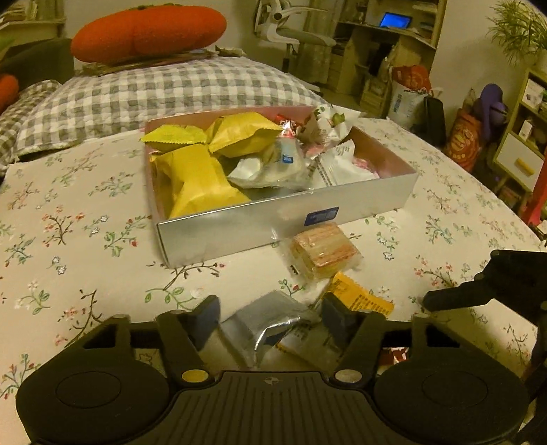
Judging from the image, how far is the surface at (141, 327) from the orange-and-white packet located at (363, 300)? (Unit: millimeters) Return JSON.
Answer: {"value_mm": 143}
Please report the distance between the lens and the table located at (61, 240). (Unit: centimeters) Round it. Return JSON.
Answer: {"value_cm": 18}
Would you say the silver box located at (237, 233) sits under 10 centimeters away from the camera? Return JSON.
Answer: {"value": false}
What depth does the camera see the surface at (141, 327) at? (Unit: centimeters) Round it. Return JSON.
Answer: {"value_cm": 8}
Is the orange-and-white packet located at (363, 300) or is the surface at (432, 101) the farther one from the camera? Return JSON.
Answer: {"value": "surface at (432, 101)"}
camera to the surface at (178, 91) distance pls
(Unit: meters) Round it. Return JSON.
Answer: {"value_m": 0.37}
